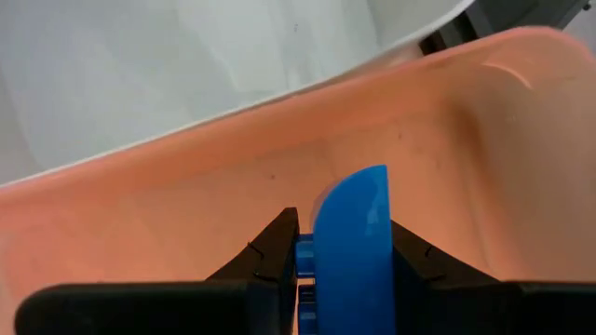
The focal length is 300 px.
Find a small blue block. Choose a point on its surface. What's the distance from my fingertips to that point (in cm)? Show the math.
Where the fingertips would meet: pixel (328, 220), depth ≈ 10.9 cm
Small blue block: pixel (353, 234), depth ≈ 7.3 cm
Ahead = object depth - fingertip depth = 7.3 - 10.9 = -3.6 cm
Right of the fingertips ≈ 0.3 cm
Down from the fingertips ≈ -0.3 cm
Distance = sqrt(ahead^2 + right^2 + down^2) = sqrt((-3.6)^2 + 0.3^2 + (-0.3)^2) = 3.6 cm
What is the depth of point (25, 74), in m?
0.150
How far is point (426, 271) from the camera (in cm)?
6.1
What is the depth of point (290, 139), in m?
0.145
